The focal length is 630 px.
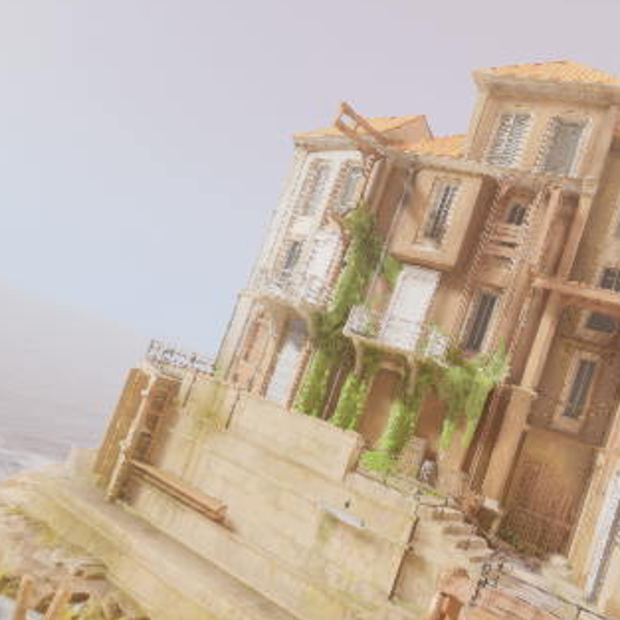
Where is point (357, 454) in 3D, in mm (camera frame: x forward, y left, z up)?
(19890, -1512, -4573)

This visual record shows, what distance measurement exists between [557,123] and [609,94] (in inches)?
81.4

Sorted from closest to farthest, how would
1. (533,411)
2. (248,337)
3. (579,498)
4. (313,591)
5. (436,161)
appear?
(313,591) < (579,498) < (533,411) < (436,161) < (248,337)

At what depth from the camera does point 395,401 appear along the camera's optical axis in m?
25.2

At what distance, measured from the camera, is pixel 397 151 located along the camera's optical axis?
27506 millimetres

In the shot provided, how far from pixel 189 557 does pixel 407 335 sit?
38.6 ft

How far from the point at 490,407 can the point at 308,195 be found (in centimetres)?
1379

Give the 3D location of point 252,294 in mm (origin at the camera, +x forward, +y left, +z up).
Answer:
(30532, 2743, 735)

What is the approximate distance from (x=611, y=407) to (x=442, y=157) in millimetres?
11845

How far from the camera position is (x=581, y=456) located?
76.7 ft

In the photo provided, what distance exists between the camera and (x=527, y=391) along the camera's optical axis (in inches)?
904

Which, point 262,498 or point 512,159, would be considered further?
point 512,159

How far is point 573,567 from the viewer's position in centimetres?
2062

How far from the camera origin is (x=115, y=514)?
74.1 feet

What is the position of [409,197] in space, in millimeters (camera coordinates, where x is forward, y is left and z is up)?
(27361, -4280, 4831)

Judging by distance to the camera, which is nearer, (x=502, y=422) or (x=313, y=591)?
(x=313, y=591)

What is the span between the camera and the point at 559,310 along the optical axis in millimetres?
23746

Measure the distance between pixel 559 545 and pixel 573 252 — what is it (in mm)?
10784

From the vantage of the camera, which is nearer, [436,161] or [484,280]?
[484,280]

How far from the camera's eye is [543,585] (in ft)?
62.7

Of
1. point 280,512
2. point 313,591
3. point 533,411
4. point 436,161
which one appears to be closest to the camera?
point 313,591

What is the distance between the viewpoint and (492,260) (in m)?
25.5

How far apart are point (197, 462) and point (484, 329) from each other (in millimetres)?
12197
